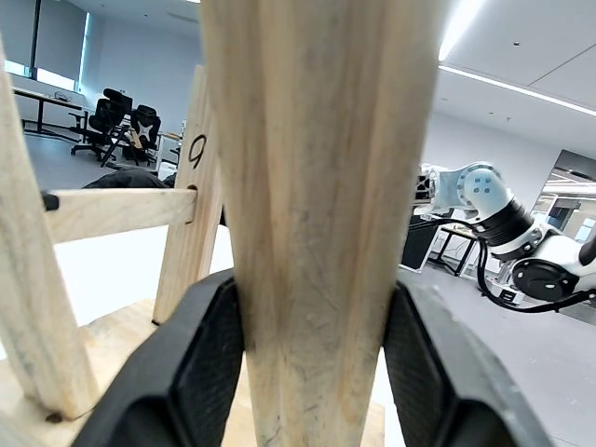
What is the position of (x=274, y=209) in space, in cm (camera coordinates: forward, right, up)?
(6.7, -0.8, 0.8)

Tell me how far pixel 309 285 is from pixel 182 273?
0.606ft

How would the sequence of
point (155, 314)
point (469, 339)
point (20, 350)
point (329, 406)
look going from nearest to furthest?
1. point (469, 339)
2. point (329, 406)
3. point (20, 350)
4. point (155, 314)

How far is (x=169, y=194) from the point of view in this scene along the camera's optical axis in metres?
0.202

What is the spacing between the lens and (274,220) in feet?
0.223

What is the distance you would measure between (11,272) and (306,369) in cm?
13.1

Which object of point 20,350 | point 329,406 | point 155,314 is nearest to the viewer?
point 329,406

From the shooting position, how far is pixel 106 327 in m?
0.252

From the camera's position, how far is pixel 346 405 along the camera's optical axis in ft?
0.305

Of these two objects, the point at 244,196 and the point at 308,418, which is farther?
the point at 308,418

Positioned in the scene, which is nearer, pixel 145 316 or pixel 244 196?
pixel 244 196

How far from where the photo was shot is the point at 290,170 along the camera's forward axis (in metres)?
0.063

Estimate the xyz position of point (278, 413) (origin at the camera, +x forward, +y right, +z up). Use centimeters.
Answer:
(9.6, -0.9, -5.7)

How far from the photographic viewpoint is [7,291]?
0.399 feet

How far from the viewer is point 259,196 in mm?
67

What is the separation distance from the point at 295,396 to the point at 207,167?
18.4cm

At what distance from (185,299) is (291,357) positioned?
0.113ft

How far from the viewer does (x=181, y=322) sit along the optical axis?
0.066 metres

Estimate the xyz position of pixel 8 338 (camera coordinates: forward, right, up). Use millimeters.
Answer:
(136, -146, -46)

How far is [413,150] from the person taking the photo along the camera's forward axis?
2.44 inches

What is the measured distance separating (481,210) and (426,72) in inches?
12.89

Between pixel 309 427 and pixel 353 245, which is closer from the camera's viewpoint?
pixel 353 245

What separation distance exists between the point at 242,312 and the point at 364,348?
3.7 cm
